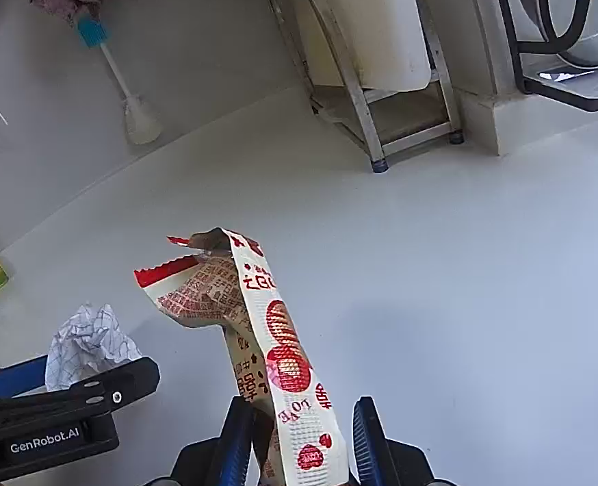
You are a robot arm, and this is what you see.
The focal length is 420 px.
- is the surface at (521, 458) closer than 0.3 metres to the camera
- yes
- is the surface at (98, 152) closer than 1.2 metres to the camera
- yes
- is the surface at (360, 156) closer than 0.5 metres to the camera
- yes
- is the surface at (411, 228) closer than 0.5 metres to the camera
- yes
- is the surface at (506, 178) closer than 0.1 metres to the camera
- no
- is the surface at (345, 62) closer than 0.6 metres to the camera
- yes
